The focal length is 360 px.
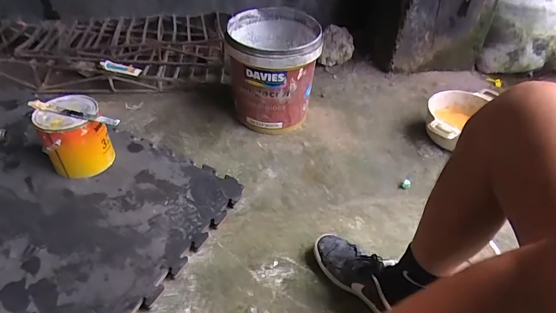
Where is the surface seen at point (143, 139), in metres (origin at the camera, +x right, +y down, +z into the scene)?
(-0.429, -0.053, 1.137)

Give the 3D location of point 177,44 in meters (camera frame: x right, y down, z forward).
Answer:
(-0.416, -0.465, 1.477)

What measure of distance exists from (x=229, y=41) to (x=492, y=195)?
31.09 inches

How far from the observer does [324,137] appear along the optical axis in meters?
1.219

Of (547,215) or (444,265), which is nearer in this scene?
(547,215)

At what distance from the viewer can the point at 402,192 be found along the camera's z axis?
1.022 m

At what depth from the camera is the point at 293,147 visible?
1.154 metres

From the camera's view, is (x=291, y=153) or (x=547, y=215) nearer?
(x=547, y=215)

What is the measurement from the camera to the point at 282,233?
35.26 inches

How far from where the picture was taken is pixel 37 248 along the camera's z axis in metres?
0.815

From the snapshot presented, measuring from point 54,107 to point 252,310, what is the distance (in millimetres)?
733

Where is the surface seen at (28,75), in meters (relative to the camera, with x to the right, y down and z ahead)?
(-0.916, -0.296, 1.308)

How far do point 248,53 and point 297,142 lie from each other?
33.3cm

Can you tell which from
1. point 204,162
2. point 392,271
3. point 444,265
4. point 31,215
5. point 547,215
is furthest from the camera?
point 204,162

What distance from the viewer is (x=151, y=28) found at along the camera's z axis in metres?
1.604

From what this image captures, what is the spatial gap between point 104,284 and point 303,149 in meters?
0.677

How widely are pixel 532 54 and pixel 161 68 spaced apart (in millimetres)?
1573

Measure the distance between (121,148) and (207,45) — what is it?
68.1cm

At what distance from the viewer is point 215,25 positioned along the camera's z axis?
63.80 inches

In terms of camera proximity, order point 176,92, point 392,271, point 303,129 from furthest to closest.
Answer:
1. point 176,92
2. point 303,129
3. point 392,271

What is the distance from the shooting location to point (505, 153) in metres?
0.452

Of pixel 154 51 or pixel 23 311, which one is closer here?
pixel 23 311

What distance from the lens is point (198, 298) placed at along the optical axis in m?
0.768
